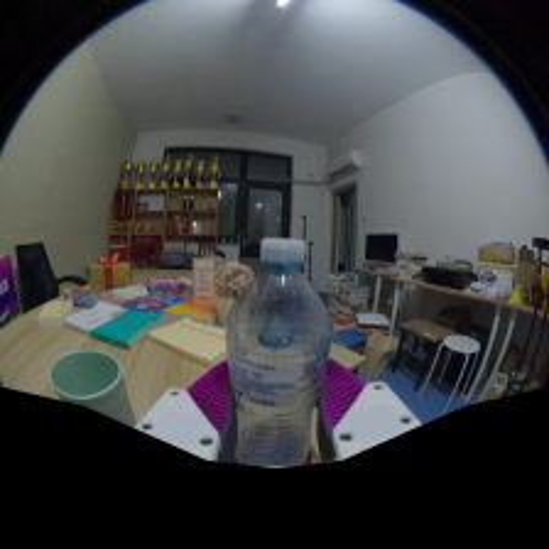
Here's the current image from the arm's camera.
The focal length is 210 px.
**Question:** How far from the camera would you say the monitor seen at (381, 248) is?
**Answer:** 2.52 m

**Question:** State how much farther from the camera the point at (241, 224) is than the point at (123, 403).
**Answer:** 3.48 m

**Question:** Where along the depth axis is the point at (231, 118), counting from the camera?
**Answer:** 2.79 m

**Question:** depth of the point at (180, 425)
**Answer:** 0.06 m

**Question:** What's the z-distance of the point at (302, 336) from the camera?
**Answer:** 0.09 m

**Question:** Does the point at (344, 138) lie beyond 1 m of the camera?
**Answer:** Yes

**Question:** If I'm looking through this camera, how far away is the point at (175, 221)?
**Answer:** 2.90 m

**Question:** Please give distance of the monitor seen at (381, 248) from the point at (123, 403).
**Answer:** 2.86 m

